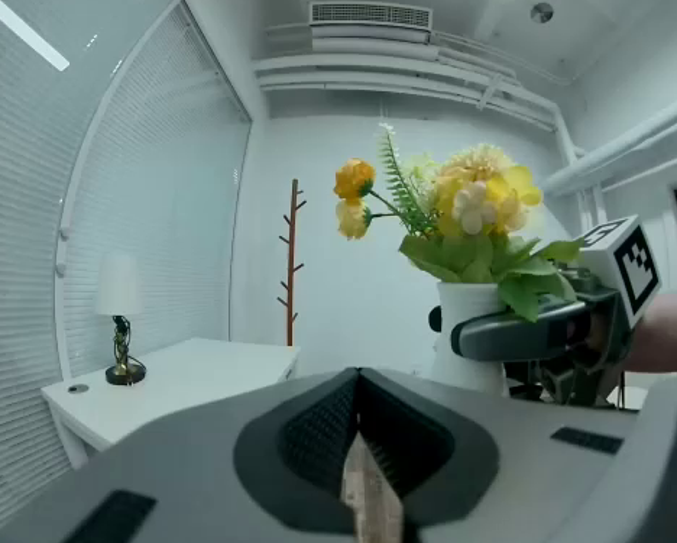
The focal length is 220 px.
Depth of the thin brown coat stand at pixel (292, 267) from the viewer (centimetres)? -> about 134.6 centimetres
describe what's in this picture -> a gripper's view of a white room with a vase of flowers held by another gripper, a desk with a lamp on it, and a wooden coat stand by the wall.
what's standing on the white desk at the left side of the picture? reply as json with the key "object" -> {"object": "table lamp"}
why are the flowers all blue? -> they aren't blue, they're mostly yellow and orange with some pale ones.
